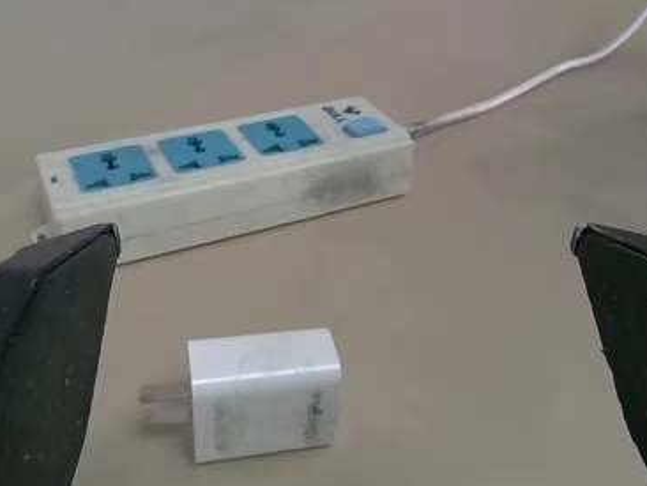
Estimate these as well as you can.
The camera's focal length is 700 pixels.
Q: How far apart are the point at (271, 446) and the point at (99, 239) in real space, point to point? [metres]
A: Close to 0.136m.
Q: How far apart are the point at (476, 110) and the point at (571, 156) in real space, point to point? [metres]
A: Close to 0.062m.
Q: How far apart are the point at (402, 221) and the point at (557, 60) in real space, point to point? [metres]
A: Close to 0.242m.
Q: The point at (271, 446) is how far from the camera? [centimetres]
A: Roughly 21.4cm from the viewpoint.
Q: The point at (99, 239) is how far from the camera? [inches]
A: I'd estimate 3.7in.
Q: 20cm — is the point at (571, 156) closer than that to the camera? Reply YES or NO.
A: NO.
